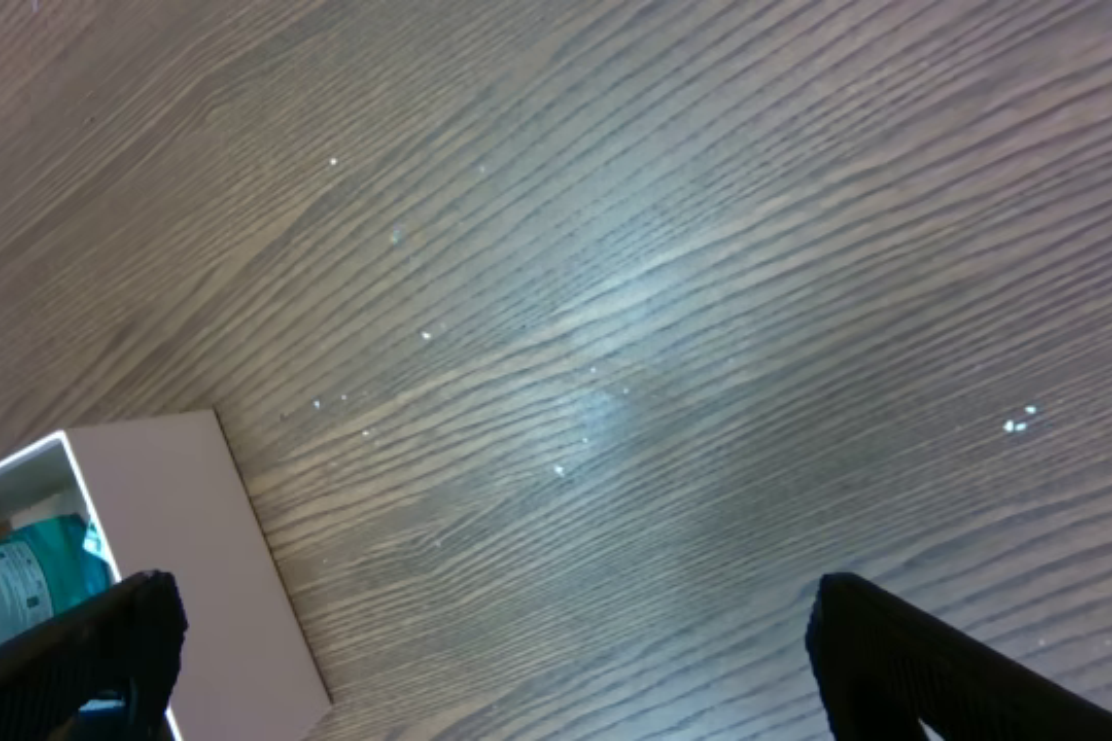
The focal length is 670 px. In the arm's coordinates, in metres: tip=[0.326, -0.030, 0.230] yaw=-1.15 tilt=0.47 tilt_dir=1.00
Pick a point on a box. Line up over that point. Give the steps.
Box: at (143, 474)
Going straight down, the gripper lands at: (621, 422)
Error right in the image ~ -0.224 m
Error up in the image ~ -0.027 m
Image right, in the arm's axes = (cos(yaw), sin(yaw)) = (cos(-1.15), sin(-1.15)) = (0.408, -0.913)
Image up, in the arm's axes = (-sin(yaw), cos(yaw)) = (0.913, 0.408)
Move = error right * image right + error up * image up = -0.224 * (0.408, -0.913) + (-0.027) * (0.913, 0.408) = (-0.116, 0.193) m
New position = tip + move = (0.326, -0.030) + (-0.116, 0.193) = (0.210, 0.163) m
Length of the move = sqrt((-0.116)**2 + 0.193**2) = 0.225 m
Lined up to begin with (within 0.02 m)? 0.225 >= 0.02, so no
